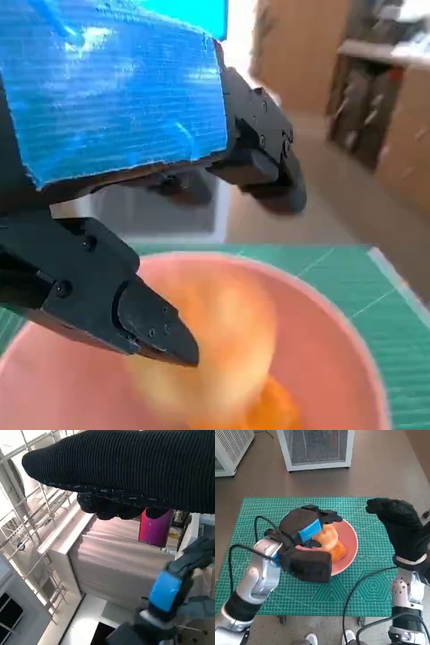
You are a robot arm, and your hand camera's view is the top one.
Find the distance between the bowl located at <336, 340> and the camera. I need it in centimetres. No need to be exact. 22
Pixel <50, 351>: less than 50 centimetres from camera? yes
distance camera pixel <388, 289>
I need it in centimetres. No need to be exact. 40
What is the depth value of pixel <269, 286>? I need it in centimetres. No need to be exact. 25
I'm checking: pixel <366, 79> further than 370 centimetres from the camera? no
